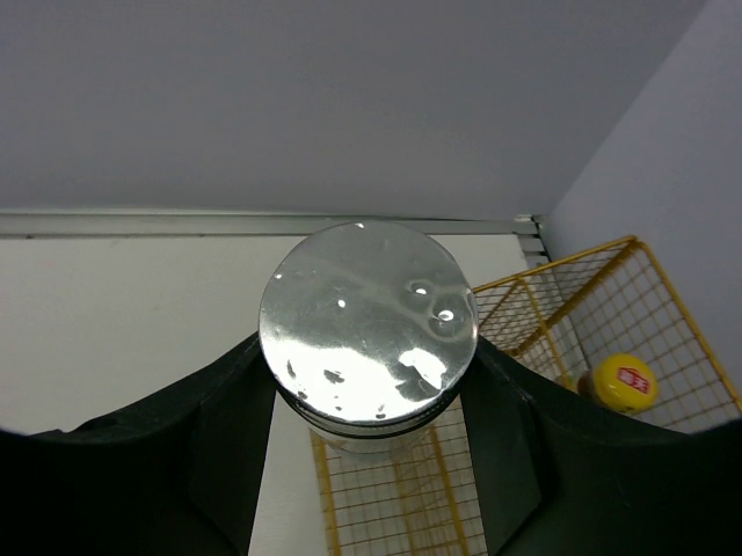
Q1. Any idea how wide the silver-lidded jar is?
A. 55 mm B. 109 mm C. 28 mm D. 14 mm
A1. A

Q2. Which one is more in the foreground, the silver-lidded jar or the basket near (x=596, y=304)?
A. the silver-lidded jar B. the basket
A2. A

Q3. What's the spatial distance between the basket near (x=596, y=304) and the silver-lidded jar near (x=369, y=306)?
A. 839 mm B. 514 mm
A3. B

